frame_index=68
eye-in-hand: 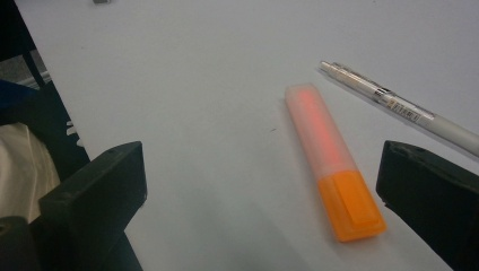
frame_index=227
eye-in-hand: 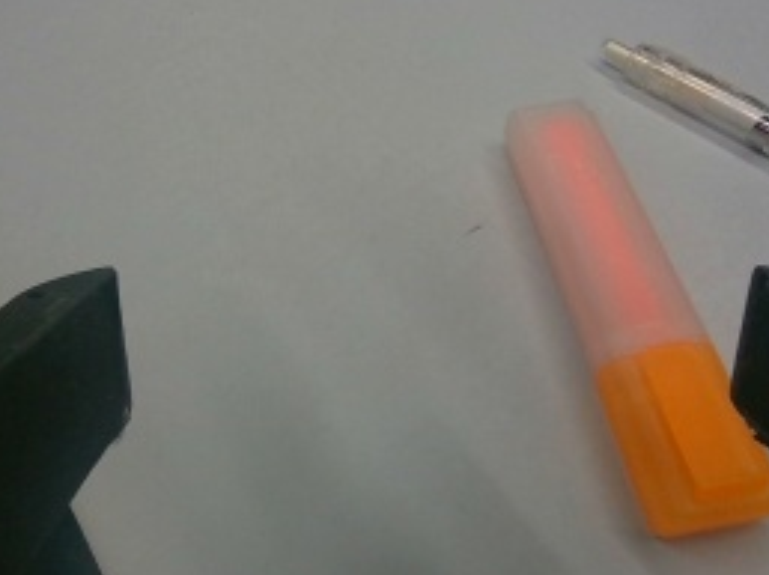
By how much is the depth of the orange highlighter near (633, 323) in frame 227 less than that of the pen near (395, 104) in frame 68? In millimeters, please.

40

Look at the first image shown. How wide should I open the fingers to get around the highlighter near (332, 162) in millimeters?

27

